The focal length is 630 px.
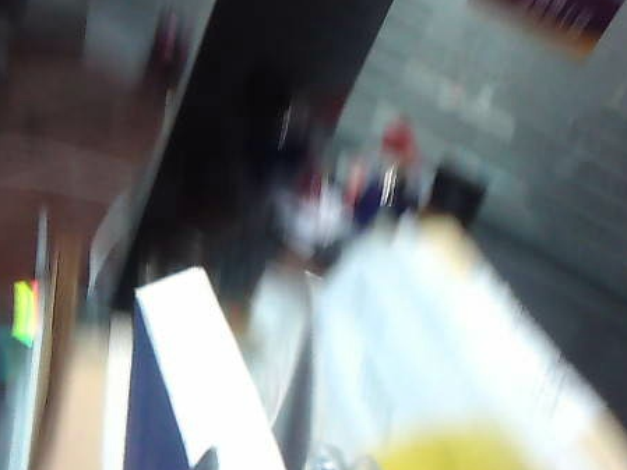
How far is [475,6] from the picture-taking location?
4.730 feet

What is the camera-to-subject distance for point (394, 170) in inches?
52.68

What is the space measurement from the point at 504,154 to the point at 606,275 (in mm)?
387

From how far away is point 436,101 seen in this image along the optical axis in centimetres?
152.7

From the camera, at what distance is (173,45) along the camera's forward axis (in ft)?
5.096

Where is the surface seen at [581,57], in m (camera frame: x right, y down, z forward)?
(0.605, -0.401, 1.420)

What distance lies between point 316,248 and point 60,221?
1.461ft

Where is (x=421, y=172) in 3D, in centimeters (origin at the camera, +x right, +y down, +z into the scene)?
(24.7, -14.5, 144.9)

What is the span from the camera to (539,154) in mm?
1503

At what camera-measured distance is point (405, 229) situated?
1.511ft

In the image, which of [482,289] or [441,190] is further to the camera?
[441,190]

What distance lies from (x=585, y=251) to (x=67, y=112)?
1.204 m

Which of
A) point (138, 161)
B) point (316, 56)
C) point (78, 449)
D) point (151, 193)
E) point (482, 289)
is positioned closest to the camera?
point (78, 449)

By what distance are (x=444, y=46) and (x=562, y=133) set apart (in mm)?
342

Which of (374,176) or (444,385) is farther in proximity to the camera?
(374,176)

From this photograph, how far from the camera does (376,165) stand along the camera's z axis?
1423mm

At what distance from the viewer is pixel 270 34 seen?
0.627 m
